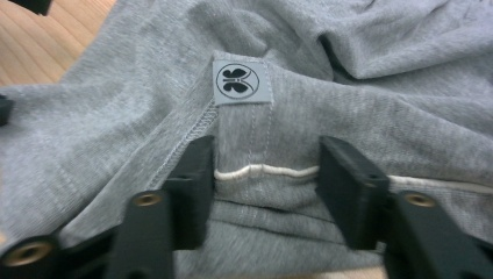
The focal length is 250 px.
The small black logo at (236, 79) has a depth from the camera of 10 cm.
